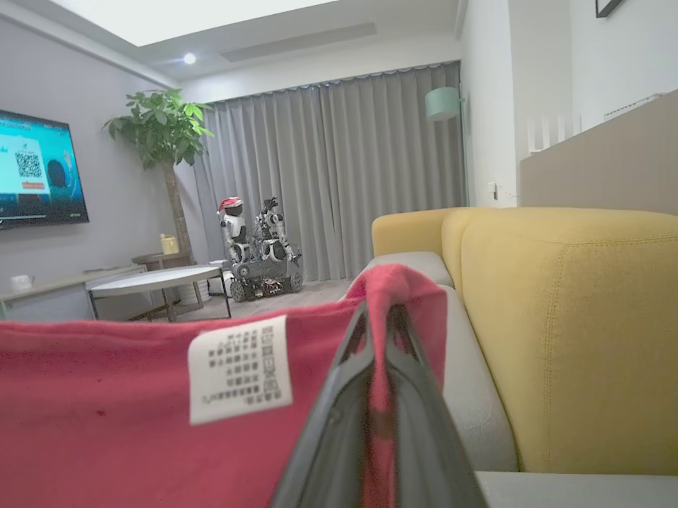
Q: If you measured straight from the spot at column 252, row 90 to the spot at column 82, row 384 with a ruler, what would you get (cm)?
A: about 426 cm
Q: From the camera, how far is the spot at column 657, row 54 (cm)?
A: about 94 cm
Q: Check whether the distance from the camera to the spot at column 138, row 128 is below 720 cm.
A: yes
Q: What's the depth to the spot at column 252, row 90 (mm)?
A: about 3912 mm
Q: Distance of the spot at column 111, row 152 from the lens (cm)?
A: about 312 cm
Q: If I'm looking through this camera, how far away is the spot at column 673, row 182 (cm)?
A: about 57 cm
